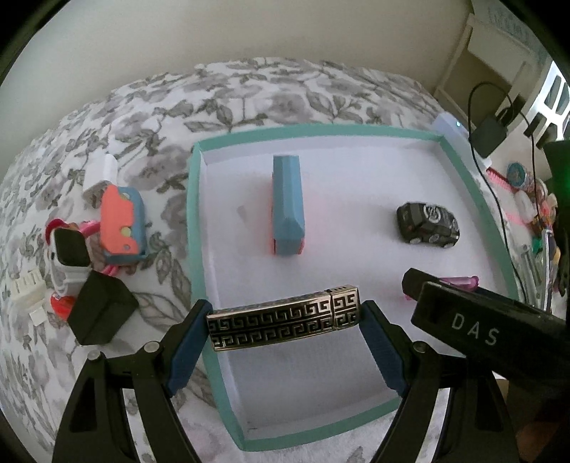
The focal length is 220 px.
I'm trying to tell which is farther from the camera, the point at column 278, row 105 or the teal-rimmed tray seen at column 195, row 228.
the point at column 278, row 105
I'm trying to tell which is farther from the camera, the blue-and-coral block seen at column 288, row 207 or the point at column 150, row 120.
the point at column 150, row 120
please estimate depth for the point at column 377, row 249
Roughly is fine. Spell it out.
sixteen centimetres
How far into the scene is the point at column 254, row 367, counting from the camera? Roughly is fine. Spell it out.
thirteen centimetres
